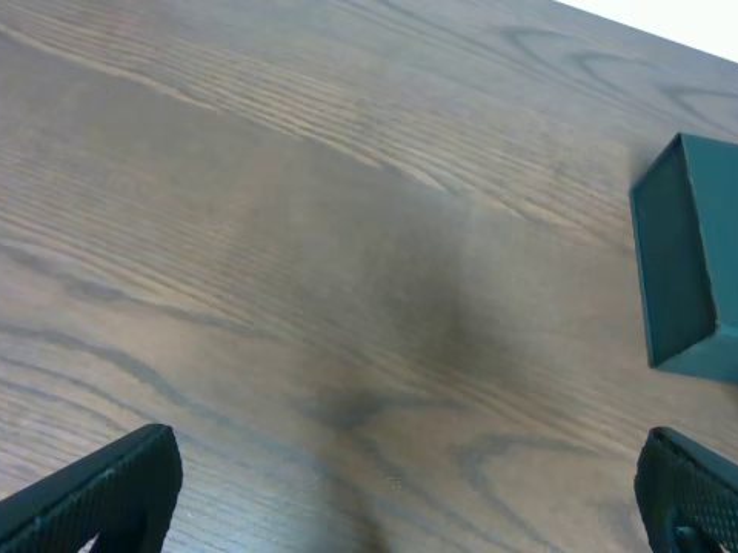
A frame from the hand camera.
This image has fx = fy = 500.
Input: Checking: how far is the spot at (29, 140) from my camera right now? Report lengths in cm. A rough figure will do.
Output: 43
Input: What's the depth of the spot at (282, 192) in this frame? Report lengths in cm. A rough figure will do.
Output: 43
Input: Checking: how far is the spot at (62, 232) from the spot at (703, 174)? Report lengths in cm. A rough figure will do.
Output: 49
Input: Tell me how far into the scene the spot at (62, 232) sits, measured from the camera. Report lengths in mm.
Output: 394
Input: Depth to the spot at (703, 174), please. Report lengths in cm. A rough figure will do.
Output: 37
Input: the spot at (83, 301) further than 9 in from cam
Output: Yes
